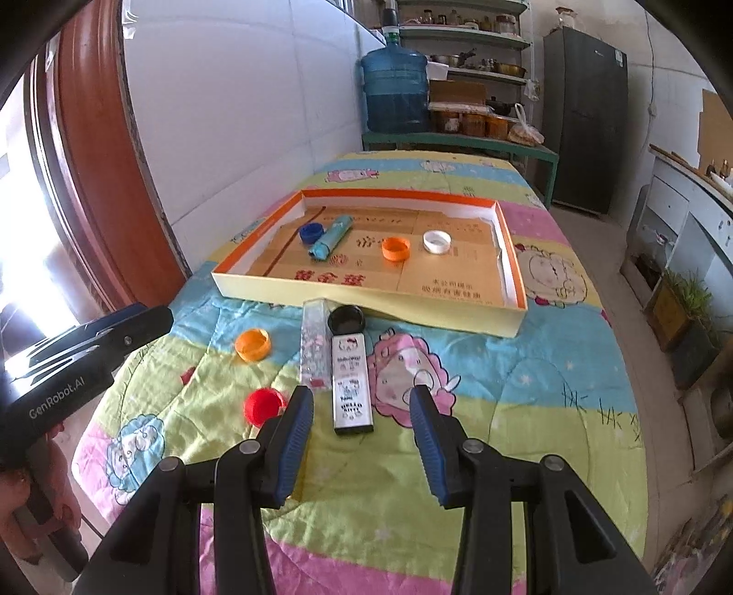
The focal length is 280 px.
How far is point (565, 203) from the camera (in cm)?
161.2
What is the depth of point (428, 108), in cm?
89.4
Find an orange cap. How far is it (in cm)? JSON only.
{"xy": [396, 248], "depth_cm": 30.7}
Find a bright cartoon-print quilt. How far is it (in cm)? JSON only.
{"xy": [480, 411], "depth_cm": 17.6}
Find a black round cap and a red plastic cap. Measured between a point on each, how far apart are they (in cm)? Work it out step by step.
Black round cap: pixel (347, 318), depth ≈ 23.3 cm
Red plastic cap: pixel (262, 406), depth ≈ 18.8 cm
Difference in the image plane ≈ 8.7 cm
Depth difference = 23.3 - 18.8 = 4.5 cm
Total distance = sqrt(difference in the image plane^2 + depth difference^2) = sqrt(8.7^2 + 4.5^2) = 9.8 cm
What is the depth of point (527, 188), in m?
0.484
